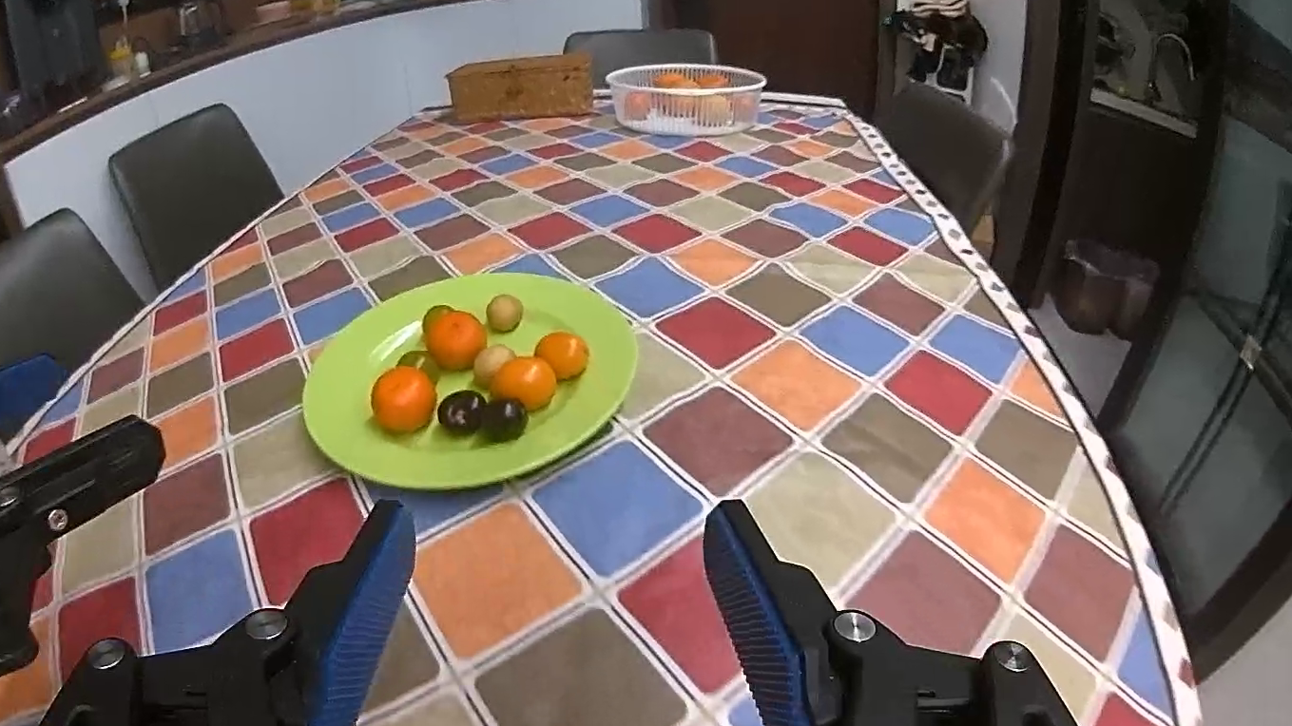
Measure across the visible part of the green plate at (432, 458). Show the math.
Real size ≈ 21.8 cm
Edges: (305, 414), (636, 348)
Size in the image = √((636 − 305)² + (414 − 348)²) = 338 px
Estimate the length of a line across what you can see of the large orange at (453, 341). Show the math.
Real size ≈ 3.8 cm
Edges: (436, 359), (476, 319)
Size in the image = √((476 − 436)² + (359 − 319)²) = 57 px
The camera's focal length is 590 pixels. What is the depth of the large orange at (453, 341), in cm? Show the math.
Depth = focal length × real size ÷ size in the image = 590 × 3.8 ÷ 57 = 39.3 cm
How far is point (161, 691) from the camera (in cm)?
6.0
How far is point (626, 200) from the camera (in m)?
0.630
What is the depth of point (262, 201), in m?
1.179
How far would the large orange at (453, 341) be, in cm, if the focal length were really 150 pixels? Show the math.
Depth = focal length × real size ÷ size in the image = 150 × 3.8 ÷ 57 = 10.0 cm
